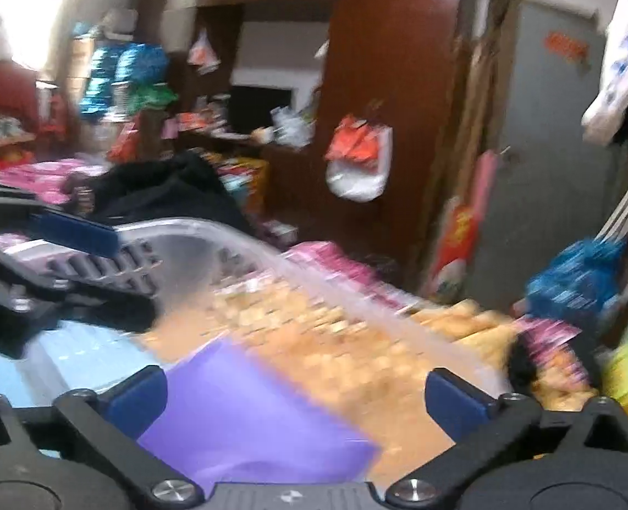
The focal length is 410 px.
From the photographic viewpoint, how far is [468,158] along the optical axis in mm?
2393

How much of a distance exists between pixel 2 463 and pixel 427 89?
2.381 m

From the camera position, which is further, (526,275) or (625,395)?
(526,275)

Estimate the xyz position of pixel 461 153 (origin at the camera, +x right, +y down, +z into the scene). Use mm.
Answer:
(912, -633, 2385)

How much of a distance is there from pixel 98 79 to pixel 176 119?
0.767 m

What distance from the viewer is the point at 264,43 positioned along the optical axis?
3020mm

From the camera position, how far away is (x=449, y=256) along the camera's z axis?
2.406 meters

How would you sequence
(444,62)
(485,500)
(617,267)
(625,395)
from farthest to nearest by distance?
(444,62) → (617,267) → (625,395) → (485,500)

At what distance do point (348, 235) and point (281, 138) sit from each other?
0.797 m

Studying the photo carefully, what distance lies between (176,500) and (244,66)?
354.9 centimetres

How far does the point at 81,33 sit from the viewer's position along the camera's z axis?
2763 millimetres

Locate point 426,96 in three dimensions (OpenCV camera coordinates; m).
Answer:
(0.632, -0.887, 2.126)

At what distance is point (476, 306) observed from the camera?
249.9 cm

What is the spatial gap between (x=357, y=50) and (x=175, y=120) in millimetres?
1520

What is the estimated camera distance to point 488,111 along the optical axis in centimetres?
233.1

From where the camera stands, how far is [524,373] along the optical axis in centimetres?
88.2

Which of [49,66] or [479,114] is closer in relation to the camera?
[479,114]

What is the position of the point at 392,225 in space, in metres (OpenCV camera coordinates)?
(0.461, -0.178, 2.391)

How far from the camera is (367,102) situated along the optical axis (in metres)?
2.294

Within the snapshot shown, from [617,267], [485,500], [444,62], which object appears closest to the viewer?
[485,500]

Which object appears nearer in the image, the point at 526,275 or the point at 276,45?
the point at 526,275

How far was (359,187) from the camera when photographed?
2362 millimetres

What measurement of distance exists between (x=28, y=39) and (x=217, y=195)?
2736mm
